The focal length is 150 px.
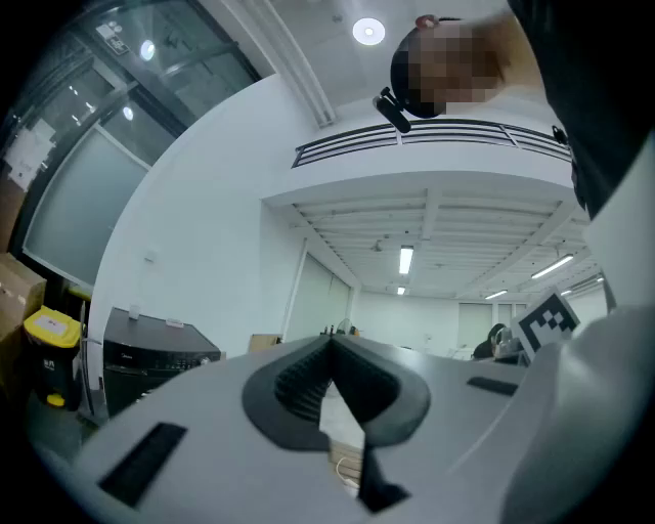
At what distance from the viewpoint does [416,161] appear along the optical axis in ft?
3.53

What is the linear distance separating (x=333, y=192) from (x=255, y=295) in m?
1.53

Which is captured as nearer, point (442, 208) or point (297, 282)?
point (442, 208)

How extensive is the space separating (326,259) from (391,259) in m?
1.46

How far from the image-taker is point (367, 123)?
2170mm

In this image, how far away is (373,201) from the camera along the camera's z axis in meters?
1.83

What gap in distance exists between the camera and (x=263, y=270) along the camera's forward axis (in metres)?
1.94

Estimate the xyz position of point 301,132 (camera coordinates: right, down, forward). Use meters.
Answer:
(-0.514, -2.375, 2.362)

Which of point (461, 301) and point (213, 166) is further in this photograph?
point (461, 301)

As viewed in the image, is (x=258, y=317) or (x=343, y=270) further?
(x=343, y=270)

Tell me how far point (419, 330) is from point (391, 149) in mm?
5982

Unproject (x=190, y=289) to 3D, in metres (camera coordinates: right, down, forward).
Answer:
(-1.259, 0.265, 1.117)

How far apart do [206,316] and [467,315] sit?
24.618 feet

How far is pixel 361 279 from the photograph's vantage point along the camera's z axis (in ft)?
17.86

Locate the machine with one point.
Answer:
(154, 358)

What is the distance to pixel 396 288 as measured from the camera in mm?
5187

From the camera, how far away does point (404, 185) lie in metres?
1.22

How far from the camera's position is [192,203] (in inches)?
42.70
